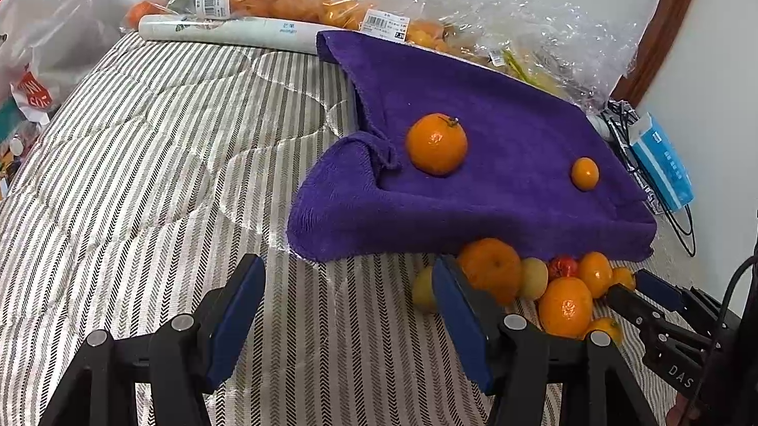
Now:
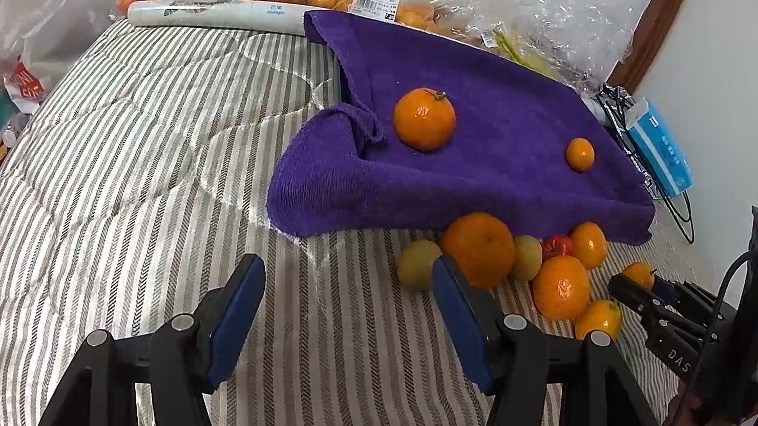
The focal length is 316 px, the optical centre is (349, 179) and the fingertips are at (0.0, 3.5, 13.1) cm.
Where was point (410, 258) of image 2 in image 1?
[424, 282]
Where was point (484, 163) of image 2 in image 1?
[493, 184]
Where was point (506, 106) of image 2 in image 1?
[514, 126]
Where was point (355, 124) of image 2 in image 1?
[372, 152]
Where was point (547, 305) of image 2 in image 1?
[552, 324]
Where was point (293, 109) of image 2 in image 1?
[308, 132]
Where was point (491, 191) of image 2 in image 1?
[499, 213]
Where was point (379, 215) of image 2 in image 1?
[393, 240]
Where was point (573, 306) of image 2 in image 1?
[576, 325]
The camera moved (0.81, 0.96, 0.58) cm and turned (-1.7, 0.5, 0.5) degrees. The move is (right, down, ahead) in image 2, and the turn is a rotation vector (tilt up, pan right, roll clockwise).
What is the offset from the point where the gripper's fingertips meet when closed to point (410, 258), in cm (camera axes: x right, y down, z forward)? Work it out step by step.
Match in image 1: (424, 282)
Lens distortion: too large to triangulate
Depth by eye ≈ 14.7 cm
Right of the camera ≈ 3.0 cm
Down from the camera ≈ 3.8 cm
Offset = (right, down, depth) - fingertips = (3.0, 3.8, 14.7) - (0.0, 3.5, 13.1) = (3.0, 0.3, 1.6) cm
Is that point where the fingertips would close? maybe
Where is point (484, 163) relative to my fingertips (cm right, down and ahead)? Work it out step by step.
Match in image 1: (493, 184)
Lens distortion: too large to triangulate
Depth by eye ≈ 22.9 cm
Right of the camera ≈ 10.6 cm
Down from the camera ≈ -1.2 cm
Offset = (right, down, depth) - fingertips = (10.6, -1.2, 22.9) - (0.0, 3.5, 13.1) = (10.6, -4.7, 9.8) cm
Is that point where the fingertips would close? no
